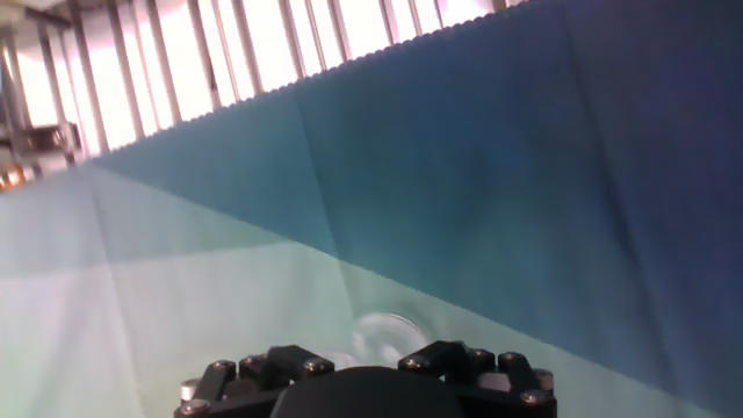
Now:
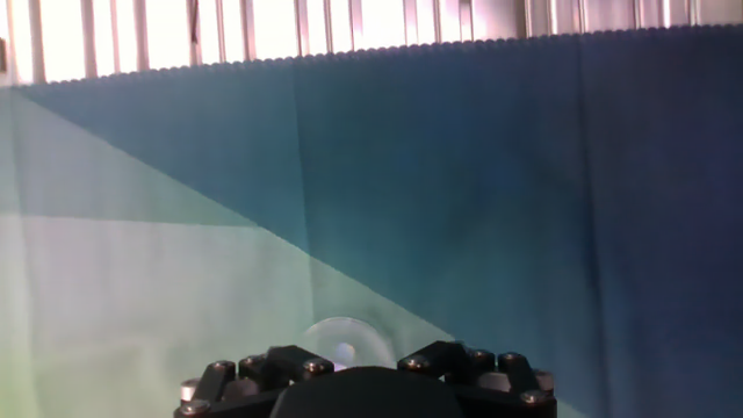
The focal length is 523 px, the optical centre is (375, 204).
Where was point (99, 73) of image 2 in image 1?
[146, 134]
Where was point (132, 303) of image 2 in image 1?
[203, 324]
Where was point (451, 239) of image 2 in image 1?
[466, 223]
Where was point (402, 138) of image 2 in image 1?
[402, 135]
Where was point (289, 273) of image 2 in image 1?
[324, 279]
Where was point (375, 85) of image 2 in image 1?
[369, 90]
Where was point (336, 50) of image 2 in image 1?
[329, 67]
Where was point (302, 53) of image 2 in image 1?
[301, 77]
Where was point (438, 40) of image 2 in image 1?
[418, 34]
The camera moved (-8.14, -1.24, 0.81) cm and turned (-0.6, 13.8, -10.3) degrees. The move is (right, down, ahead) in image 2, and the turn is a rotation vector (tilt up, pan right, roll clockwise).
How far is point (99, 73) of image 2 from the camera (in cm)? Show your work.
Match in image 1: (146, 134)
Lens distortion: small
Without the rotation = (146, 134) rotated by (0.6, -13.8, 10.3) degrees = (-5, 59)
Parallax in x = -5 - 99 = -104 px
Pixels from centre = -5 - 375 = -380 px
Depth = (focal length * move right - pixels from centre * move ahead) / parallax = (523 * (-8.14) - (-380) * 0.81) / (-104) = (-4257.22 - (-307.8)) / (-104) = -3949.42 / (-104) = 38.0 cm
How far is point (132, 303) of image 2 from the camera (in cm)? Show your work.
Match in image 1: (203, 324)
Lens distortion: small
Without the rotation = (203, 324) rotated by (0.6, -13.8, 10.3) degrees = (28, 284)
Parallax in x = 28 - 132 = -104 px
Pixels from centre = 28 - 375 = -347 px
Depth = (focal length * move right - pixels from centre * move ahead) / parallax = (523 * (-8.14) - (-347) * 0.81) / (-104) = (-4257.22 - (-281.07)) / (-104) = -3976.15 / (-104) = 38.2 cm
